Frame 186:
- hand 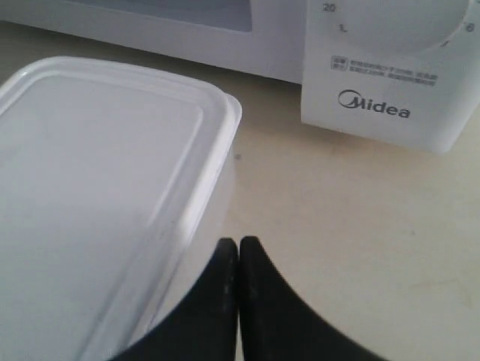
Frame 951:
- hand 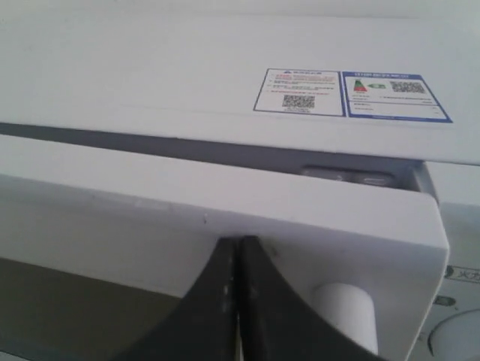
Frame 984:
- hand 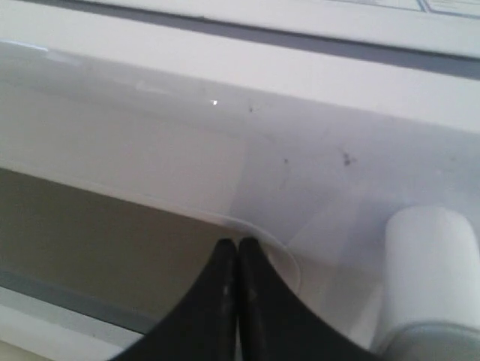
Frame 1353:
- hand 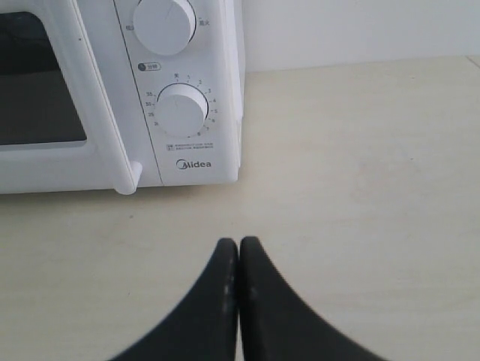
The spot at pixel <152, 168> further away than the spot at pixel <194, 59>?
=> yes
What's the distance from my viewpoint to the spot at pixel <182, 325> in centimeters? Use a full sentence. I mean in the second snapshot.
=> Along the camera's viewing axis, the spot at pixel <182, 325> is 7.1 centimeters out.
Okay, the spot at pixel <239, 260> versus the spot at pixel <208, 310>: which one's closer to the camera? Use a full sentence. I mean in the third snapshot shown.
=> Between the spot at pixel <239, 260> and the spot at pixel <208, 310>, the one that comes first in depth is the spot at pixel <208, 310>.
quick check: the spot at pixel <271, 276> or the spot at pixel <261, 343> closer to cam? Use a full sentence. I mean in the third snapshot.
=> Of the two, the spot at pixel <271, 276> and the spot at pixel <261, 343>, the one nearest the camera is the spot at pixel <261, 343>.
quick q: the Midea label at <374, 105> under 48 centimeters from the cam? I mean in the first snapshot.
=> yes
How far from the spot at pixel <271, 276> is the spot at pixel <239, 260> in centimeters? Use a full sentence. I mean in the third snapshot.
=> distance from the spot at pixel <239, 260> to the spot at pixel <271, 276> is roughly 1.3 centimeters
